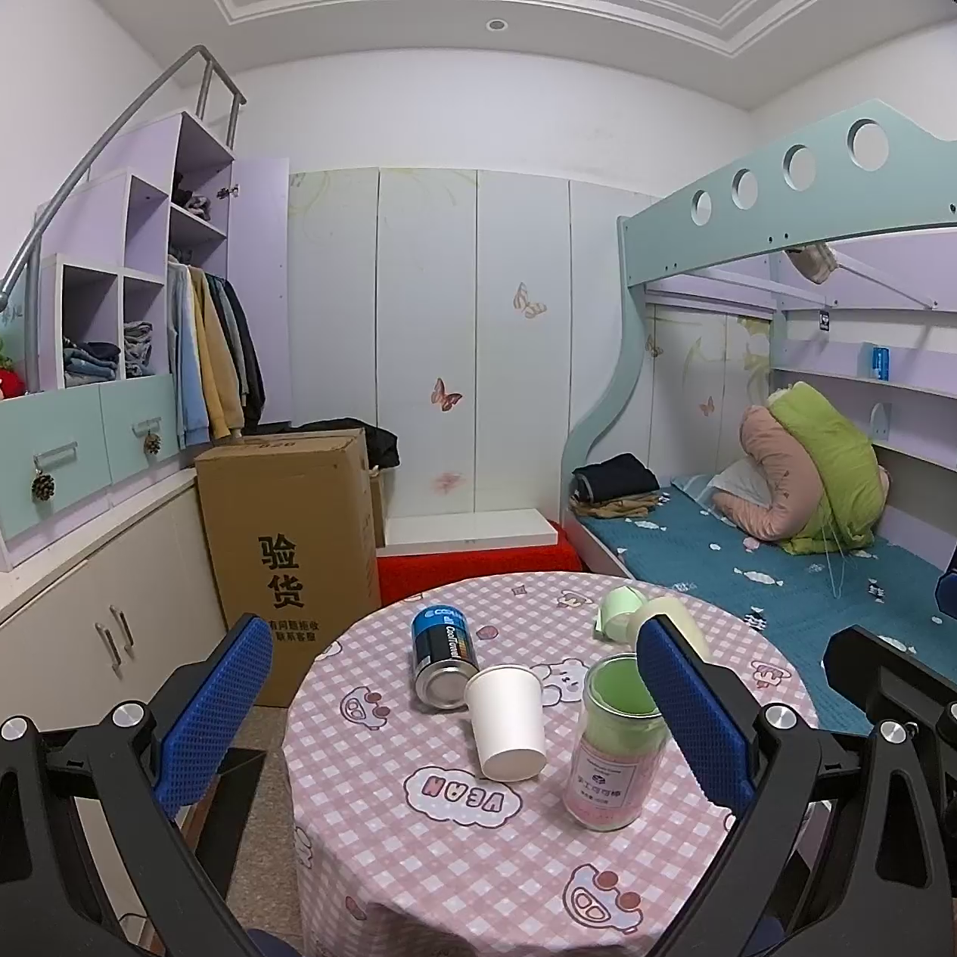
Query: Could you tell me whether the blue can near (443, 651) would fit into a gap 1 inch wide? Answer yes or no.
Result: No.
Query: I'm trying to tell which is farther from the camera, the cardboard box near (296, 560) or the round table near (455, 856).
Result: cardboard box
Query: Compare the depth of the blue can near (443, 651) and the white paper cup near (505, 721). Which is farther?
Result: blue can
